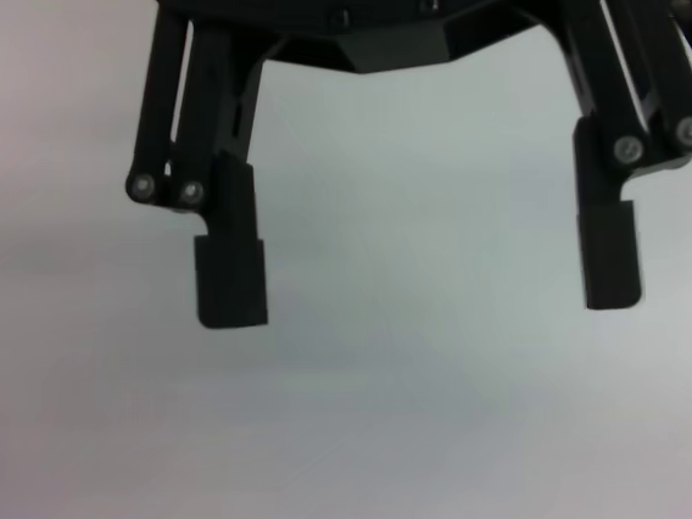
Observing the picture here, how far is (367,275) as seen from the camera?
29.7 cm

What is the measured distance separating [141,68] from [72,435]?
0.620ft

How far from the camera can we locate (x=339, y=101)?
0.36 meters

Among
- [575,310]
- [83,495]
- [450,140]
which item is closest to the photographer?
[83,495]

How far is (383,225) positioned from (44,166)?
0.491 feet

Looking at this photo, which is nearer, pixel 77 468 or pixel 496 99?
pixel 77 468

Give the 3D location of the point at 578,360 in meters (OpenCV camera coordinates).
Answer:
(0.086, 0.037, 0.278)

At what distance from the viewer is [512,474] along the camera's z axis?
25.2 cm

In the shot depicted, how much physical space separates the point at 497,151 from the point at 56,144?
198mm

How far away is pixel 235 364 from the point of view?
0.892ft

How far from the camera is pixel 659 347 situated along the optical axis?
0.28 m

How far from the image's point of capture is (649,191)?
327 mm

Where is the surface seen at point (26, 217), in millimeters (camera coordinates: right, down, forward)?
(-132, -17, 308)

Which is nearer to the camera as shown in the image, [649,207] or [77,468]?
[77,468]

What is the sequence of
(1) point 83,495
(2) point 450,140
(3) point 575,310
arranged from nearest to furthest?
(1) point 83,495 < (3) point 575,310 < (2) point 450,140

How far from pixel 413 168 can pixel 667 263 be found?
0.368ft

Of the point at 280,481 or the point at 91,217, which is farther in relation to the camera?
the point at 91,217

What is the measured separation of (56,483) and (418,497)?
0.388 ft

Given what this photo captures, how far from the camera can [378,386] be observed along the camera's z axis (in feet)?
0.88

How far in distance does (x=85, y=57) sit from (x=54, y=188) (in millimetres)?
85

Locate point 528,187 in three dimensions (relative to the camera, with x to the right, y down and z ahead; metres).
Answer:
(0.080, -0.032, 0.327)

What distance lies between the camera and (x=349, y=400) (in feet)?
0.87

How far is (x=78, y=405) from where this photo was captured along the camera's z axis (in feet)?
0.86
